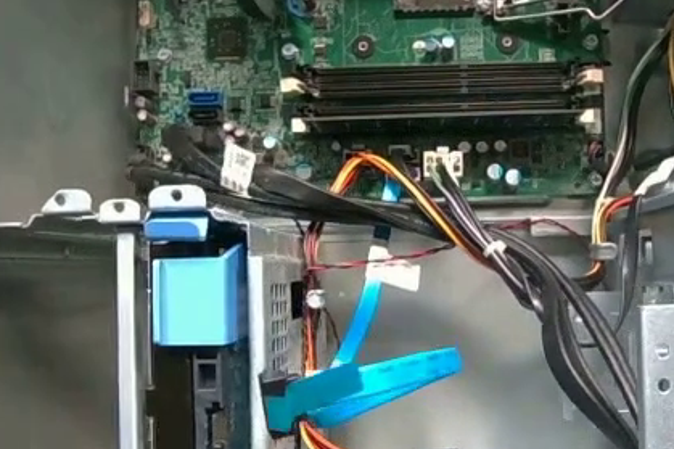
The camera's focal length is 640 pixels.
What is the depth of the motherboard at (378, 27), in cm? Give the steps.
Actual size ≈ 24.2 cm
Edges: (139, 21), (605, 34)
Apparent size = √((605 - 139)² + (34 - 21)²) = 466 px
Depth = focal length · actual size / apparent size = 640 · 24.2 / 466 = 33.2 cm
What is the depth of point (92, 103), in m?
0.286
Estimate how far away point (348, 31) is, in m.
0.333
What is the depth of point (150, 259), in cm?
19.5
